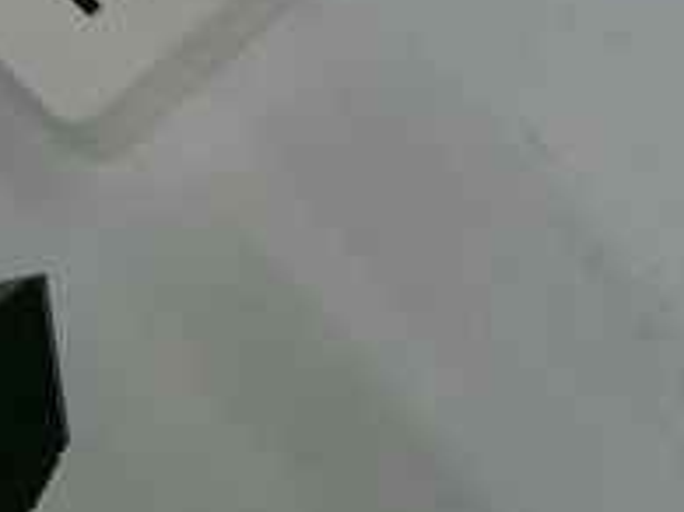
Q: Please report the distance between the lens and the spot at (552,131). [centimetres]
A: 24.4 cm
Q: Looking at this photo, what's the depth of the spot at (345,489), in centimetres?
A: 21.8 cm
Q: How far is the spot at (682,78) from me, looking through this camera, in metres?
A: 0.250 m
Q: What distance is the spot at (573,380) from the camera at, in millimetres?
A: 228 mm
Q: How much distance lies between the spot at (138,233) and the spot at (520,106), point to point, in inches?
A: 5.0 in
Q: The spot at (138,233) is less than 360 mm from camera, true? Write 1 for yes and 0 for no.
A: 1
